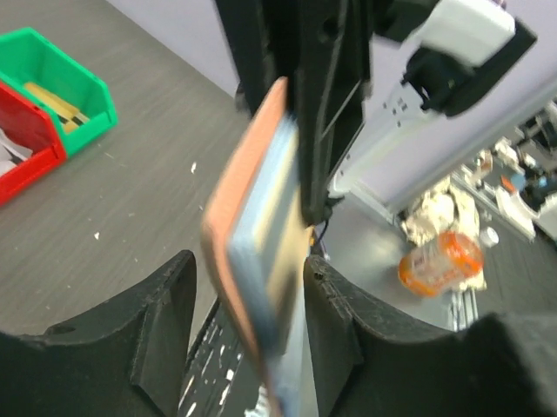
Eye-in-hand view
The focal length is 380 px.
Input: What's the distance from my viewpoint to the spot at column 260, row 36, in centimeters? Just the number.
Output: 16.0
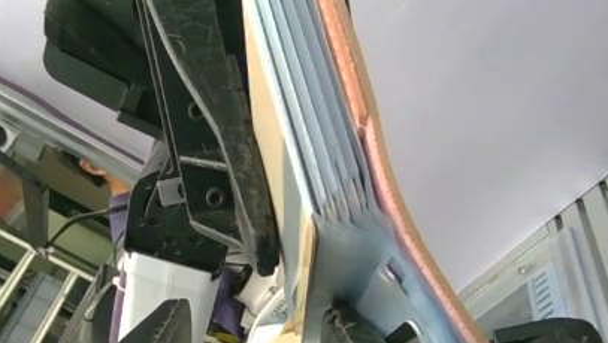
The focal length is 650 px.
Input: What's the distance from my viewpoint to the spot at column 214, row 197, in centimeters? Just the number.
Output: 21.4
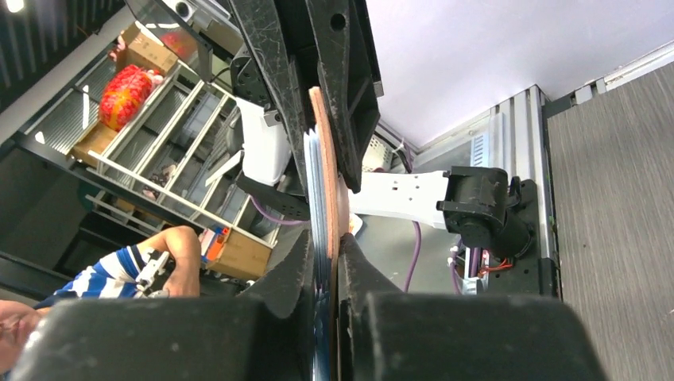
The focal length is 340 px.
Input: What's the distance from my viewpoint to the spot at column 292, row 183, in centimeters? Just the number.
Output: 49.6
